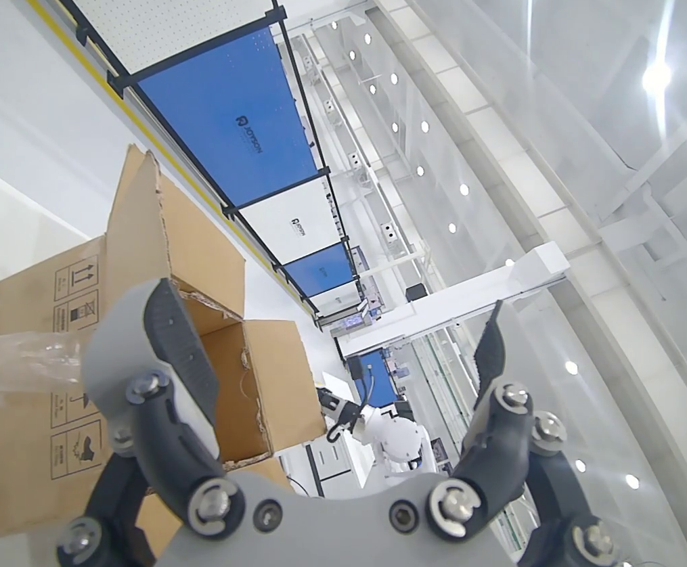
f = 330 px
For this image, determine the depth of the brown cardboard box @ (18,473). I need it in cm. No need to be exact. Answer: 23 cm
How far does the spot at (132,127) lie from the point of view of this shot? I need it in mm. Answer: 2032 mm
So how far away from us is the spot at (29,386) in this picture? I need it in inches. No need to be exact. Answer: 9 in
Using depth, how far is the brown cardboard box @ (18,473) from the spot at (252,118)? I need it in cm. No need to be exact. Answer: 280 cm
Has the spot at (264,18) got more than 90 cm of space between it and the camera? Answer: Yes
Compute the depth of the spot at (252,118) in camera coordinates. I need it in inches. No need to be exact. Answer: 101 in
